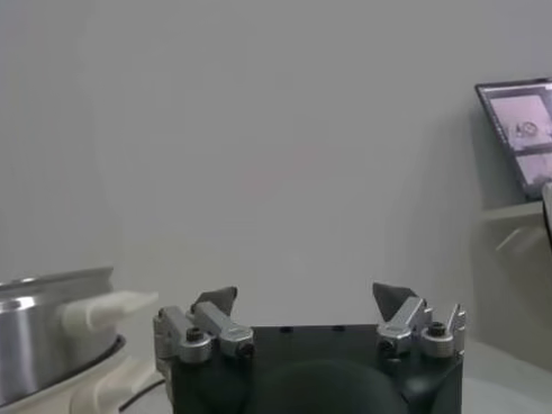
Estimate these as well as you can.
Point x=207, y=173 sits 0.653 m from the camera.
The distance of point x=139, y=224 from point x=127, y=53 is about 0.299 m.
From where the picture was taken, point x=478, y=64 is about 0.716 m away.
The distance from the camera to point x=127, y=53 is 0.662 m.
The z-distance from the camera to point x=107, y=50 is 0.661 m.
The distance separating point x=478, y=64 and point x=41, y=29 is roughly 0.807 m.
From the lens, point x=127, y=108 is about 0.655 m away.
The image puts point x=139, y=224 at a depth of 0.643 m.
